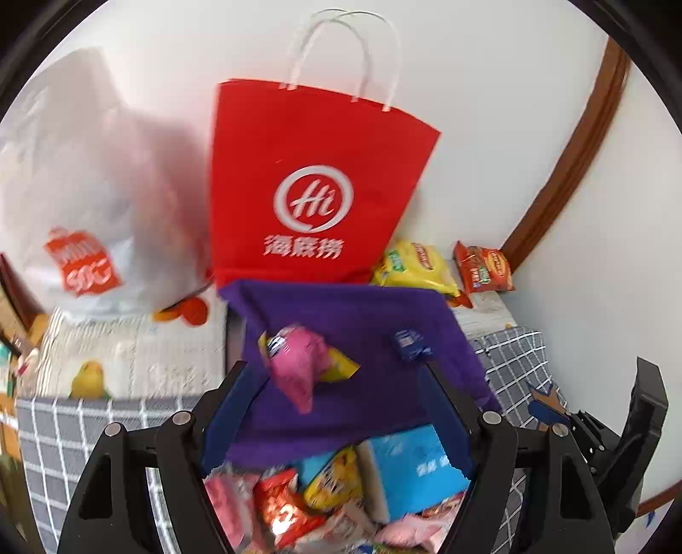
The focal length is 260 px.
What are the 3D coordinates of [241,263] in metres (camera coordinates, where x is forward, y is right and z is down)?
(0.310, -0.118, -0.041)

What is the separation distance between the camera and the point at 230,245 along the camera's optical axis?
0.941 ft

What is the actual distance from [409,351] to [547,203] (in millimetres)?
535

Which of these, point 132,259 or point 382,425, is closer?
point 132,259

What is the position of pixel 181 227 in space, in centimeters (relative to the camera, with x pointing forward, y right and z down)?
(26.7, -18.5, -8.2)

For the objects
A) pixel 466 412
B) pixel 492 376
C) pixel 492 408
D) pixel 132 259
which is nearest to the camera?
pixel 466 412

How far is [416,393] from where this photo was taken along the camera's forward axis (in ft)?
1.031

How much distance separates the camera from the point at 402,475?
0.191 m

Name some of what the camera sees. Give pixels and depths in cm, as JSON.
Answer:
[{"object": "purple cloth", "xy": [367, 315], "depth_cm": 38.2}]

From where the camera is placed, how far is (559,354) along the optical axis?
0.474m

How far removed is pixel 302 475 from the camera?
0.218 metres

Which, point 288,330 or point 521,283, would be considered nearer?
point 288,330

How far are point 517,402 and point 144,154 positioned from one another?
623 millimetres

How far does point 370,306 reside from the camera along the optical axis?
1.283 ft

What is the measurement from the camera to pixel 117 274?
204mm

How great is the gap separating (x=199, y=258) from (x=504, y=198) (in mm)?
611

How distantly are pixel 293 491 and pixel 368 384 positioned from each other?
158 mm

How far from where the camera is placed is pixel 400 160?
24.9 cm
